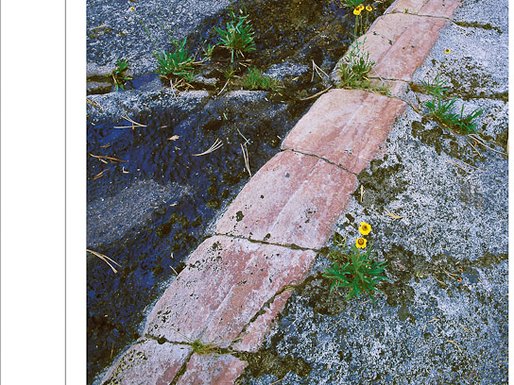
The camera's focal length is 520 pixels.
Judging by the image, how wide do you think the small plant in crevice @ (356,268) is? approx. 0.5 ft
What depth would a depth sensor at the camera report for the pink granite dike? approx. 4.0 ft
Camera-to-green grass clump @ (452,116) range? approx. 4.4 ft
